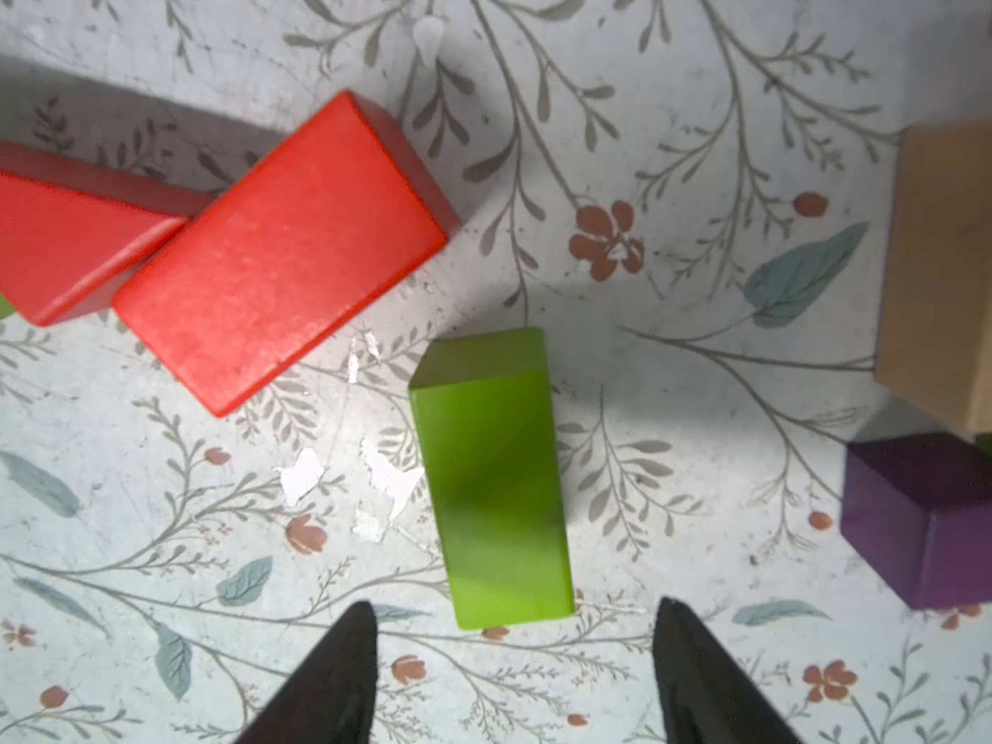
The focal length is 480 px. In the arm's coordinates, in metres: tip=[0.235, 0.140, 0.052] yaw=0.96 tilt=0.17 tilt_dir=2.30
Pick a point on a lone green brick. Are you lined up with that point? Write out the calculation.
Lone green brick: at (490, 479)
Spot straight below the gripper: (524, 572)
Gap right in the image ≈ -0.007 m
Gap up in the image ≈ 0.023 m
Image right, in the arm's axes = (cos(yaw), sin(yaw)) = (cos(0.96), sin(0.96)) = (0.574, 0.819)
Image up, in the arm's axes = (-sin(yaw), cos(yaw)) = (-0.819, 0.574)
Move = gap right · image right + gap up · image up = -0.007 · (0.574, 0.819) + 0.023 · (-0.819, 0.574) = (-0.023, 0.007) m
Target = tip + move = (0.235, 0.140) + (-0.023, 0.007) = (0.212, 0.147) m
Length of the move = √((-0.023)² + 0.007²) = 0.024 m
Lined up (within 0.02 m)? 0.024 ≥ 0.02, so no
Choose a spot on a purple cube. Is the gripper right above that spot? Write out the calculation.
Purple cube: at (943, 524)
Spot straight below the gripper: (524, 572)
Gap right in the image ≈ 0.097 m
Gap up in the image ≈ 0.010 m
Image right, in the arm's axes = (cos(yaw), sin(yaw)) = (cos(0.96), sin(0.96)) = (0.574, 0.819)
Image up, in the arm's axes = (-sin(yaw), cos(yaw)) = (-0.819, 0.574)
Move = gap right · image right + gap up · image up = 0.097 · (0.574, 0.819) + 0.010 · (-0.819, 0.574) = (0.047, 0.085) m
Target = tip + move = (0.235, 0.140) + (0.047, 0.085) = (0.282, 0.225) m
Length of the move = √(0.047² + 0.085²) = 0.097 m
Lined up (within 0.02 m)? 0.097 ≥ 0.02, so no
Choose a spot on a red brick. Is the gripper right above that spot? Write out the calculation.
Red brick: at (283, 249)
Spot straight below the gripper: (524, 572)
Gap right in the image ≈ -0.045 m
Gap up in the image ≈ 0.068 m
Image right, in the arm's axes = (cos(yaw), sin(yaw)) = (cos(0.96), sin(0.96)) = (0.574, 0.819)
Image up, in the arm's axes = (-sin(yaw), cos(yaw)) = (-0.819, 0.574)
Move = gap right · image right + gap up · image up = -0.045 · (0.574, 0.819) + 0.068 · (-0.819, 0.574) = (-0.082, 0.002) m
Target = tip + move = (0.235, 0.140) + (-0.082, 0.002) = (0.153, 0.142) m
Length of the move = √((-0.082)² + 0.002²) = 0.082 m
Lined up (within 0.02 m)? 0.082 ≥ 0.02, so no
